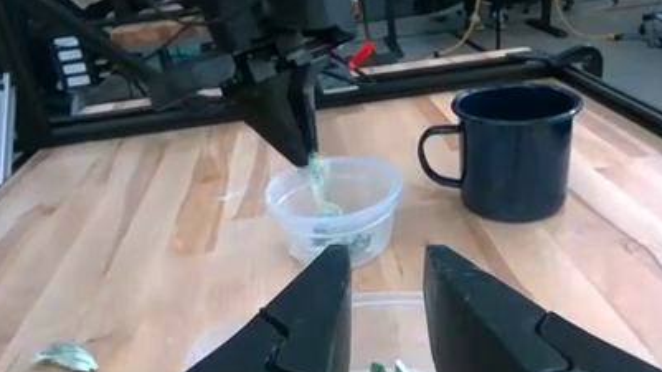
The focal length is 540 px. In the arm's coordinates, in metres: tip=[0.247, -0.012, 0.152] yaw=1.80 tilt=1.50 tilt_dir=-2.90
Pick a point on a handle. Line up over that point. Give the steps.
Handle: pixel (443, 129)
Spot straight below the gripper: below the image
Error right in the image: about 0.055 m
Error up in the image: about 0.341 m
Image right, in the arm's axes = (cos(yaw), sin(yaw)) = (cos(1.80), sin(1.80)) = (-0.227, 0.974)
Image up, in the arm's axes = (-sin(yaw), cos(yaw)) = (-0.974, -0.227)
Move = error right * image right + error up * image up = 0.055 * (-0.227, 0.974) + 0.341 * (-0.974, -0.227) = (-0.345, -0.024) m
New position = tip + move = (0.247, -0.012) + (-0.345, -0.024) = (-0.098, -0.036) m
Distance to move = sqrt((-0.345)^2 + (-0.024)^2) = 0.346 m
Lined up already (within 0.02 m)? 0.346 >= 0.02, so no
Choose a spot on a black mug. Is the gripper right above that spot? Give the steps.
Black mug: pixel (499, 134)
Spot straight below the gripper: below the image
Error right in the image: about 0.090 m
Error up in the image: about 0.292 m
Image right, in the arm's axes = (cos(yaw), sin(yaw)) = (cos(1.80), sin(1.80)) = (-0.227, 0.974)
Image up, in the arm's axes = (-sin(yaw), cos(yaw)) = (-0.974, -0.227)
Move = error right * image right + error up * image up = 0.090 * (-0.227, 0.974) + 0.292 * (-0.974, -0.227) = (-0.305, 0.021) m
New position = tip + move = (0.247, -0.012) + (-0.305, 0.021) = (-0.058, 0.009) m
Distance to move = sqrt((-0.305)^2 + 0.021^2) = 0.306 m
Lined up (within 0.02 m)? 0.306 >= 0.02, so no
